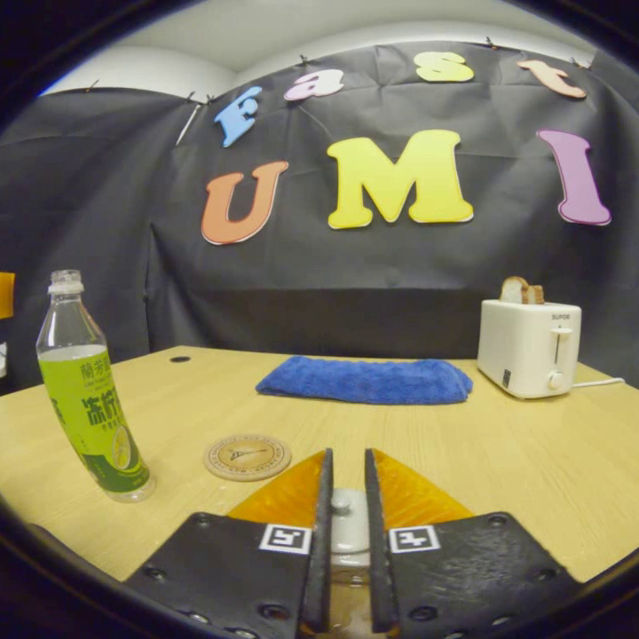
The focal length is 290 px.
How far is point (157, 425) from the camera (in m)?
0.327
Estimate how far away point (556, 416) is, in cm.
33.1
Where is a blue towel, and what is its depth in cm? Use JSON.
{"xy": [367, 382], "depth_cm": 49.9}
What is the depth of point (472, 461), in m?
0.265
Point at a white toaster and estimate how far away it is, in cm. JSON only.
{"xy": [529, 331], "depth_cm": 39.4}
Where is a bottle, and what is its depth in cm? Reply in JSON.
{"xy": [119, 464], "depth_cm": 16.4}
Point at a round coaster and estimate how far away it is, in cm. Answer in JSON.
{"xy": [245, 458], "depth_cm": 27.0}
